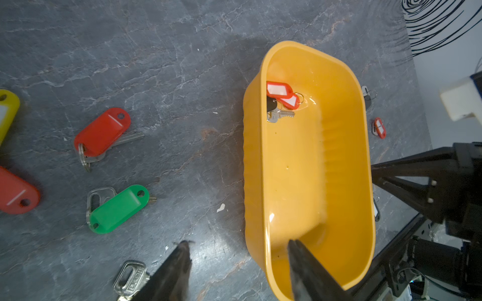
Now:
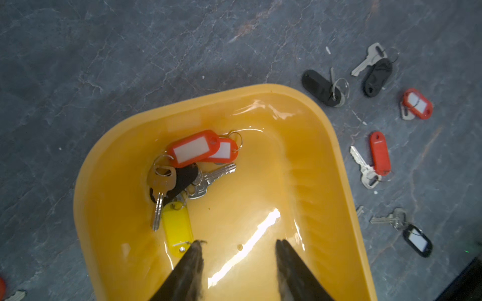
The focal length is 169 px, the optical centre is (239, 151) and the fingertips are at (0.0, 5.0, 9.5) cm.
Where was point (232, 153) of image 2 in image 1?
[295, 104]
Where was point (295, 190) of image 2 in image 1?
[322, 144]
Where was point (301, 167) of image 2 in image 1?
[330, 127]
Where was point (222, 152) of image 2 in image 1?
[291, 101]
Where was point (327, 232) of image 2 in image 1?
[344, 165]
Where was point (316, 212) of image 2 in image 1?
[336, 155]
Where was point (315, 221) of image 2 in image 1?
[334, 162]
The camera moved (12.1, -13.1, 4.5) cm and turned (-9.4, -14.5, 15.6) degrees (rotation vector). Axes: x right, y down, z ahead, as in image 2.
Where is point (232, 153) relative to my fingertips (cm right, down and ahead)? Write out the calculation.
Match in image 1: (295, 104)
Lens distortion: small
With the camera's turn undone = (295, 104) rotated by (9.4, 14.5, -15.6) degrees = (331, 41)
Shift in y = 41 − 153 = -112 px
Pixels from centre = 41 − 151 = -110 px
Depth = (focal length × move down − pixels from centre × move ahead) / shift = (169 × (-13.1) − (-110) × 4.5) / (-112) = (-2213.9 − (-495)) / (-112) = -1718.9 / (-112) = 15.3 cm
Right of the camera = (x − centre x) × depth / focal length = (232 − 239) × 15.3 / 169 = -0.6 cm
Down from the camera = (y − centre y) × depth / focal length = (153 − 151) × 15.3 / 169 = 0.2 cm
From the fingertips = (right, down, depth) − fingertips = (-0.6, 0.2, 15.3) − (0.0, 5.0, 9.5) = (-0.6, -4.8, 5.8) cm
Between the fingers? no
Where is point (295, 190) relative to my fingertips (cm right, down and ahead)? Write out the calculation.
Match in image 1: (322, 144)
Lens distortion: small
With the camera's turn undone = (322, 144) rotated by (9.4, 14.5, -15.6) degrees = (377, 78)
Shift in y = 78 − 190 = -112 px
Pixels from centre = 78 − 151 = -73 px
Depth = (focal length × move down − pixels from centre × move ahead) / shift = (169 × (-13.1) − (-73) × 4.5) / (-112) = (-2213.9 − (-328.5)) / (-112) = -1885.4 / (-112) = 16.8 cm
Right of the camera ≈ 5.6 cm
Down from the camera ≈ 3.6 cm
From the fingertips = (right, down, depth) − fingertips = (5.6, 3.6, 16.8) − (0.0, 5.0, 9.5) = (5.6, -1.4, 7.3) cm
Between the fingers? no
